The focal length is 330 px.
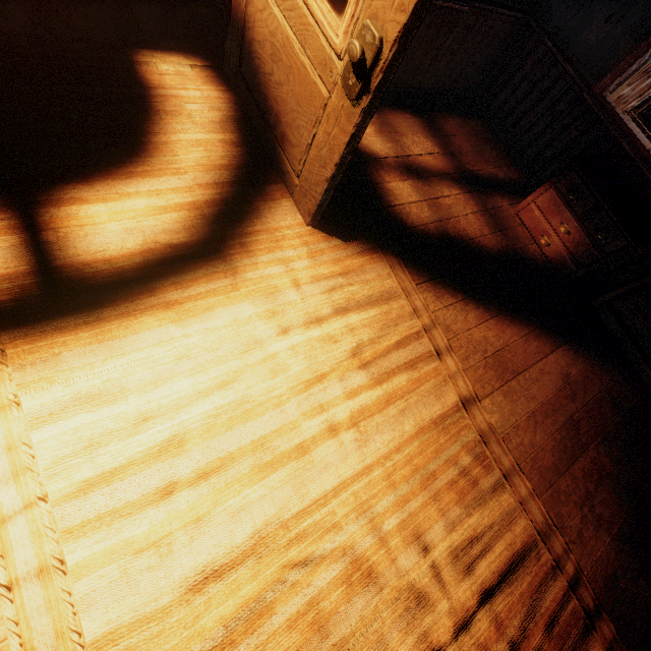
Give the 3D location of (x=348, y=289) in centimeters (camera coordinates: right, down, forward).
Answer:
(16, -25, 227)

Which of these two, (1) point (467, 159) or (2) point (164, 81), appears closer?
(2) point (164, 81)

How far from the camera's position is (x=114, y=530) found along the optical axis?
1365mm

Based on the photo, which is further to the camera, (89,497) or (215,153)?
(215,153)

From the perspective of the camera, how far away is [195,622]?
1352 millimetres

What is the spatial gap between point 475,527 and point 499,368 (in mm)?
1164

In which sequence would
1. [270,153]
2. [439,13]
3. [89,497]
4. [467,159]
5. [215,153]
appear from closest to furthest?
[89,497], [215,153], [270,153], [439,13], [467,159]

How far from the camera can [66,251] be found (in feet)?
5.64

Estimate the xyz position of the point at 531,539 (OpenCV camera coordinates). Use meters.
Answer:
(1.31, 1.36, 2.07)

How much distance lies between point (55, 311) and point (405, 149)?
310 centimetres

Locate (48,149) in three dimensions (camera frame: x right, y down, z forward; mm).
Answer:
(-1617, -1029, 1898)

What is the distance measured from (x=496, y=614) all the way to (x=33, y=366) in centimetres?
271

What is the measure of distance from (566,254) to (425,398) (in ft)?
7.54

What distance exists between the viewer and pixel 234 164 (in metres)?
2.34

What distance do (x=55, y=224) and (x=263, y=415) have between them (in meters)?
1.52

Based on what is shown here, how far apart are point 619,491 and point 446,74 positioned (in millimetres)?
4356

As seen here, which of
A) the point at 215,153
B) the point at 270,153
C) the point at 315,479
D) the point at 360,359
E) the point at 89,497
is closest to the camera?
the point at 89,497

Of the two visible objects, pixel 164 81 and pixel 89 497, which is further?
pixel 164 81

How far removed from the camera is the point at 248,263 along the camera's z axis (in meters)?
2.07

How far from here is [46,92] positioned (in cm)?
203

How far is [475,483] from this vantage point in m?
2.07

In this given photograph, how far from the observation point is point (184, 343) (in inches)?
68.8

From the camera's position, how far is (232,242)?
2.09 metres
